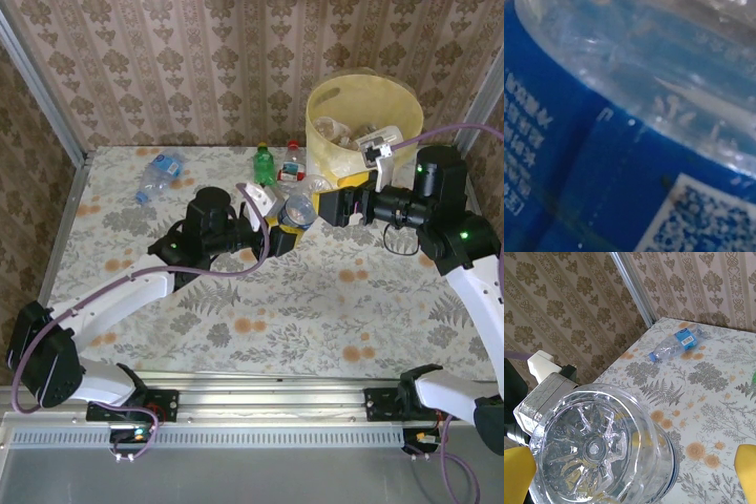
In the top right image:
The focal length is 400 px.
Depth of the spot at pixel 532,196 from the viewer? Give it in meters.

0.040 meters

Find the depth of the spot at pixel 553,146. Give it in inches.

1.5 inches

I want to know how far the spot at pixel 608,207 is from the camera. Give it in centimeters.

3.8 centimeters

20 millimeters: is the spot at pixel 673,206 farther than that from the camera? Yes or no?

yes

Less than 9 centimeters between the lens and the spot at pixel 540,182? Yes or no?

yes

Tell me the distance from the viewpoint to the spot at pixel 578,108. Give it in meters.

0.038 meters

